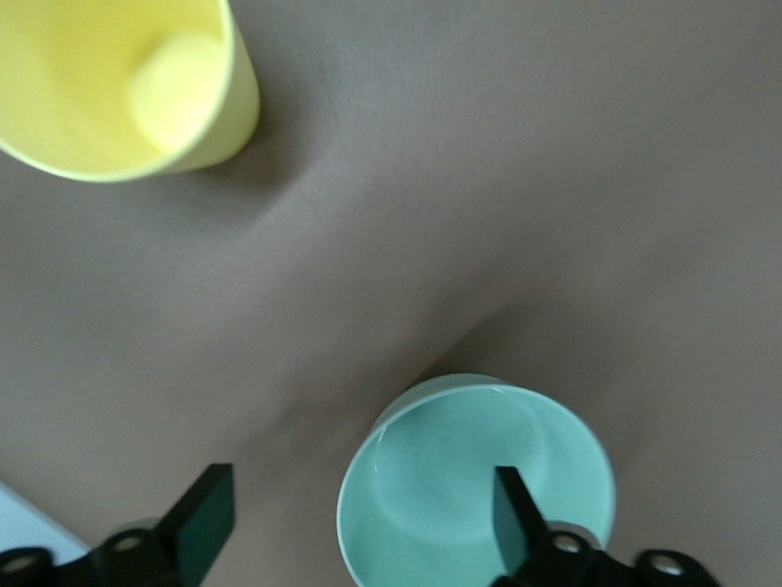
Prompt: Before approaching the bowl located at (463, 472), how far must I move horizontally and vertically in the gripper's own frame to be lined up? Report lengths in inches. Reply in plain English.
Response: In the gripper's own frame, pointing the fingers straight at the bowl located at (463, 472) calls for a shift of 1.7 inches right and 1.2 inches down.

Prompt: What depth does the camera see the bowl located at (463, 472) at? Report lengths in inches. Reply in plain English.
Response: The bowl located at (463, 472) sits about 9.2 inches away.

